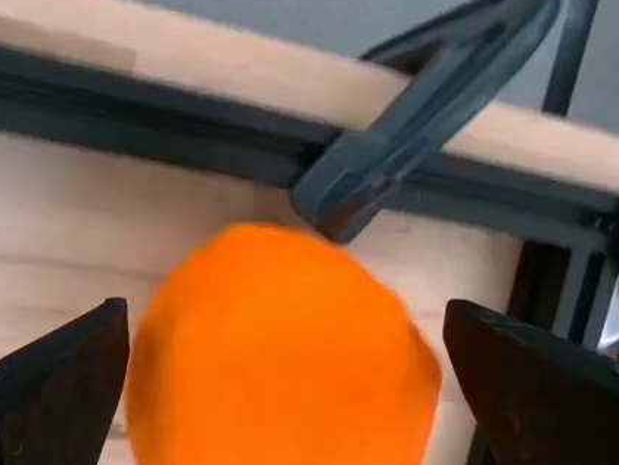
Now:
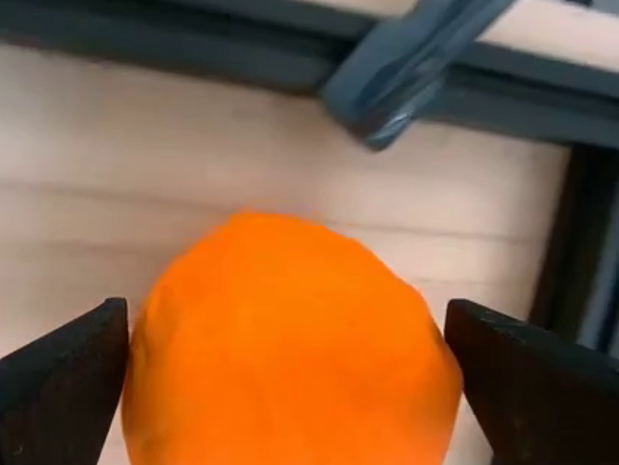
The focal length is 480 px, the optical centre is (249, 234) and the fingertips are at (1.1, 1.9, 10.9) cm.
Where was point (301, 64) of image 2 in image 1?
[274, 163]
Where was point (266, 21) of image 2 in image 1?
[242, 126]
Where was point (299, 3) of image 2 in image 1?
[271, 114]
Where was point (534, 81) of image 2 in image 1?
[488, 187]
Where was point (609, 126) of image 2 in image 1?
[556, 224]
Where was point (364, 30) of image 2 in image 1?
[332, 136]
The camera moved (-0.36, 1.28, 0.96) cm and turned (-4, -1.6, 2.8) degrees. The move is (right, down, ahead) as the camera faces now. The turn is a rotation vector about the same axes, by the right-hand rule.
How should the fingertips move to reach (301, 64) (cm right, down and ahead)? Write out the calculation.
Same point in image 1: (274, 163)
Lens distortion: small
Corrected for the turn = (274, 163) rotated by (4, 1.6, -2.8) degrees = (283, 127)
Parallax in y = 127 - 64 = 63 px
Pixels from centre = 127 - 234 = -107 px
Depth = (focal length * move down - pixels from centre * move ahead) / parallax = (480 * 1.28 - (-107) * 0.96) / 63 = (614.4 - (-102.72)) / 63 = 717.12 / 63 = 11.4 cm
Right of the camera = (x - centre x) * depth / focal length = (301 - 249) * 11.4 / 480 = 1.2 cm
Down from the camera = (y - centre y) * depth / focal length = (64 - 234) * 11.4 / 480 = -4.0 cm
Offset = (right, down, depth) - fingertips = (1.2, -4.0, 11.4) - (1.1, 1.9, 10.9) = (0.1, -5.9, 0.5) cm
Would the fingertips close on that exact spot? no
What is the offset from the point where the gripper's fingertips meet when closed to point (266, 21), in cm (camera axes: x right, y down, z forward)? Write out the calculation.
Same point in image 1: (242, 126)
Lens distortion: small
Corrected for the turn = (242, 126) rotated by (4, 1.6, -2.8) degrees = (249, 90)
Parallax in y = 90 - 21 = 69 px
Pixels from centre = 90 - 234 = -144 px
Depth = (focal length * move down - pixels from centre * move ahead) / parallax = (480 * 1.28 - (-144) * 0.96) / 69 = (614.4 - (-138.24)) / 69 = 752.64 / 69 = 10.9 cm
Right of the camera = (x - centre x) * depth / focal length = (266 - 249) * 10.9 / 480 = 0.4 cm
Down from the camera = (y - centre y) * depth / focal length = (21 - 234) * 10.9 / 480 = -4.8 cm
Offset = (right, down, depth) - fingertips = (0.4, -4.8, 10.9) - (1.1, 1.9, 10.9) = (-0.7, -6.7, 0.0) cm
Would the fingertips close on that exact spot? no
